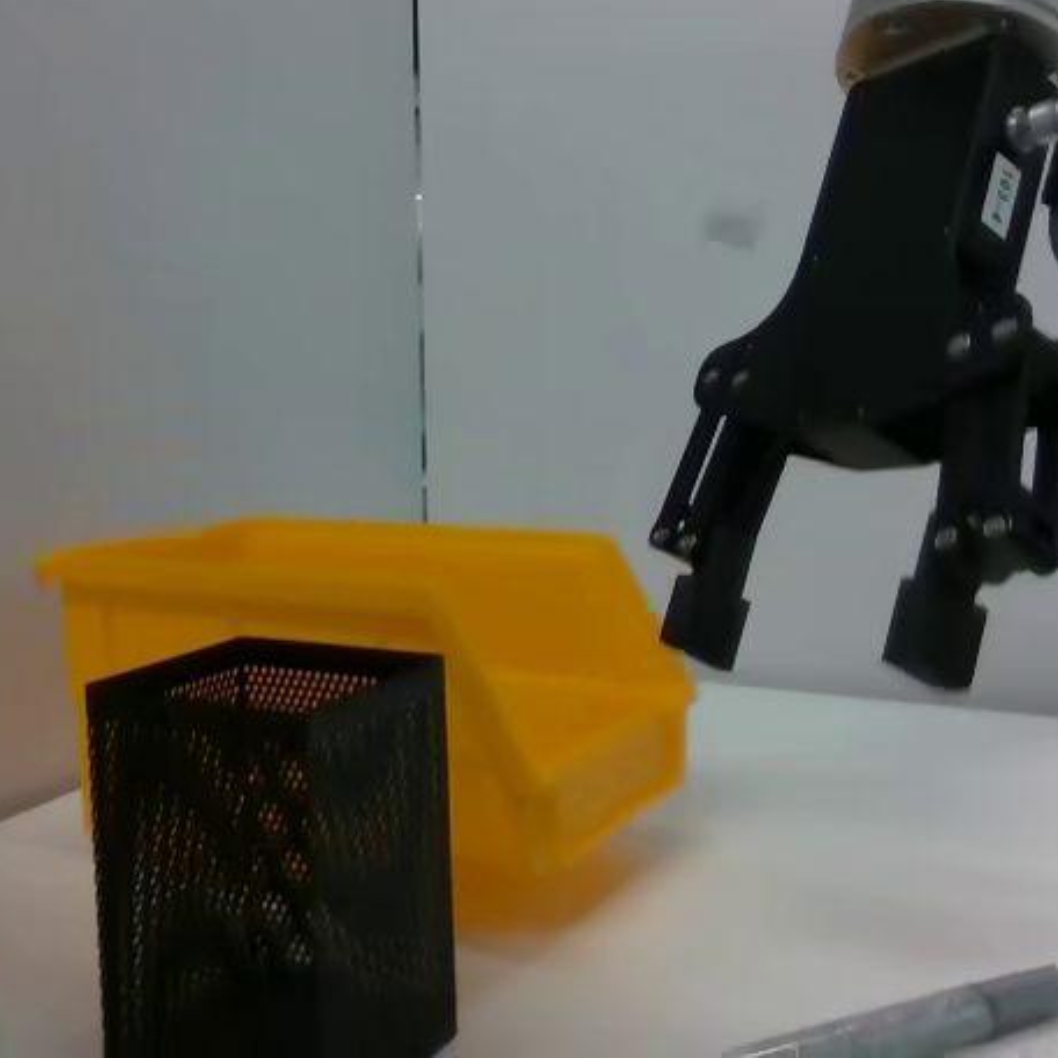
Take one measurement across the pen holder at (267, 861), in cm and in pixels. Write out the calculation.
Actual size ≈ 9.7 cm
Edges: (93, 856), (448, 843)
Apparent size = sqrt((448 - 93)^2 + (856 - 843)^2) = 355 px
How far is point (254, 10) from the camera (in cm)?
75.5
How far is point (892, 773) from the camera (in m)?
0.641
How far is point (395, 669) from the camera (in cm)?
40.1
